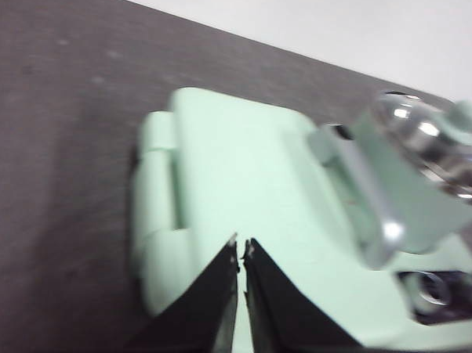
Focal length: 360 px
Prompt: Lateral offset direction of the lid at (441, 142) relative to the TCP: left or right?
Response: Right

Prompt: How far must the jaws travel forward to reach the level of the lid at (441, 142)?
Response: 22.3 centimetres

